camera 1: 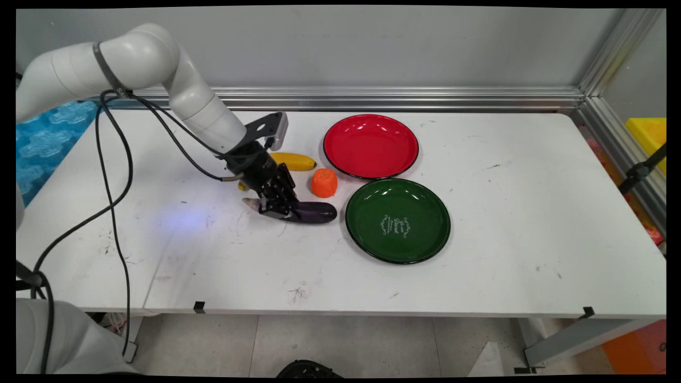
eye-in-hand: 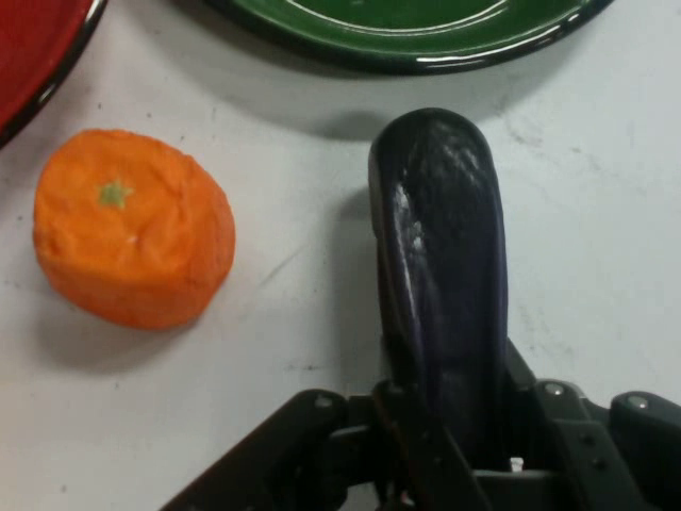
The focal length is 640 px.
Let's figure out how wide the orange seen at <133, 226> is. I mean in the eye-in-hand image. approximately 6.2 centimetres
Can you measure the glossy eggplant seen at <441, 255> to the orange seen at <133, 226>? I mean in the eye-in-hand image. approximately 8.6 centimetres
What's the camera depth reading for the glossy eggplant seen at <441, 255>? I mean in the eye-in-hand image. approximately 16.7 centimetres
